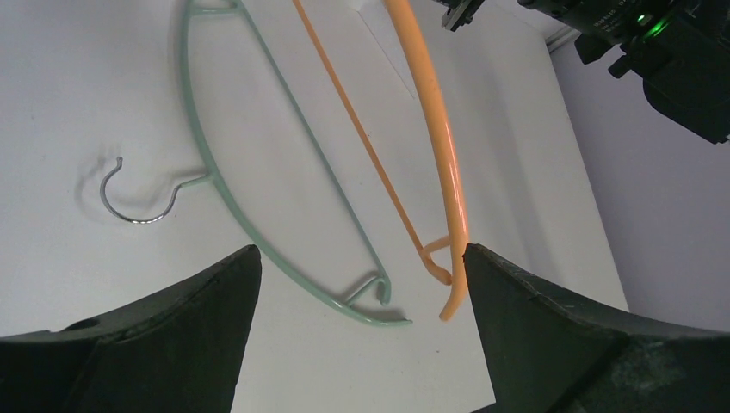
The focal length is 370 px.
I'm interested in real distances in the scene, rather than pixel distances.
Checking: how far is the point at [702, 315] from the point at [699, 48]?
around 66.6 centimeters
Camera distance of the point at [289, 37]?
around 41.5 centimeters
Hey, which is nearer the camera, the point at [285, 290] or the point at [699, 48]?
the point at [699, 48]
depth of the point at [702, 315]
around 64.9 centimeters
What depth does the camera see the point at [138, 69] at?
around 30.9 centimeters
The point at [467, 322] and the point at [676, 78]: which one is nearer to the camera?
the point at [676, 78]
